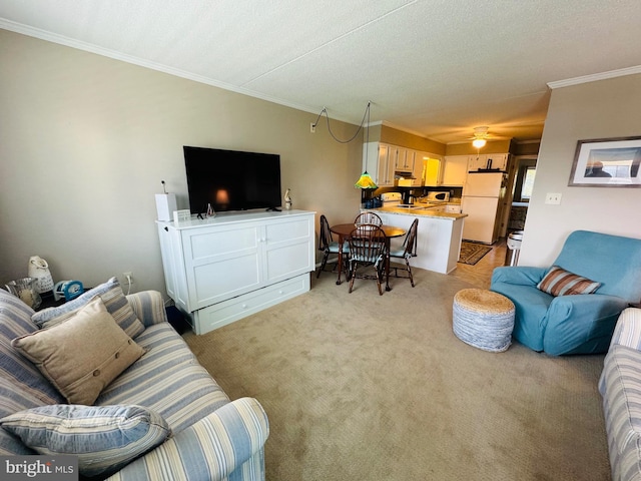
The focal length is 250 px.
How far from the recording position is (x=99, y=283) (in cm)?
235

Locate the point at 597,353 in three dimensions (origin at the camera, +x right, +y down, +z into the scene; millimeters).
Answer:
(2293, 933, 2102)

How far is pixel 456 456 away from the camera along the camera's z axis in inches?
52.7

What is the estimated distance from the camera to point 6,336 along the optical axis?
41.1 inches

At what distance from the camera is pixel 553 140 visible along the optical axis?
272cm

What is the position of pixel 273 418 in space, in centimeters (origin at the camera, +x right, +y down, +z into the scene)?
(-29, 110, 156)

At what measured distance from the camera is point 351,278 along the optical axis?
11.8 feet

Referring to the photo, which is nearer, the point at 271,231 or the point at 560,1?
the point at 560,1

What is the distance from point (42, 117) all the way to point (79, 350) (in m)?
1.95

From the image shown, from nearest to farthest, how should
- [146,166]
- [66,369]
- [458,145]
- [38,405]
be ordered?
[38,405] < [66,369] < [146,166] < [458,145]

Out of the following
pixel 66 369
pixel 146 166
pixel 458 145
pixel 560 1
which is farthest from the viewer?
pixel 458 145

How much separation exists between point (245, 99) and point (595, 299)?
382 cm

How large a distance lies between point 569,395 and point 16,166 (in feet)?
13.9

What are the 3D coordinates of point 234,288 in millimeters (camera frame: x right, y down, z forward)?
(-872, 485, 2586)

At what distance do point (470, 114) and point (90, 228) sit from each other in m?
4.99

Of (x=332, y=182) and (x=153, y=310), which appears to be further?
(x=332, y=182)

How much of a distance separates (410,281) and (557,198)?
1.89 m

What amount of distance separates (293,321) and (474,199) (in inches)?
213

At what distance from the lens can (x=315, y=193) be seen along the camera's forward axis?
4043mm

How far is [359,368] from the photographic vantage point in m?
1.98

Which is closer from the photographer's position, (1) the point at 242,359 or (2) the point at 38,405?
(2) the point at 38,405

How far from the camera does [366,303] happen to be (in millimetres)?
3047

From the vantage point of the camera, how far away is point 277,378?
1886mm
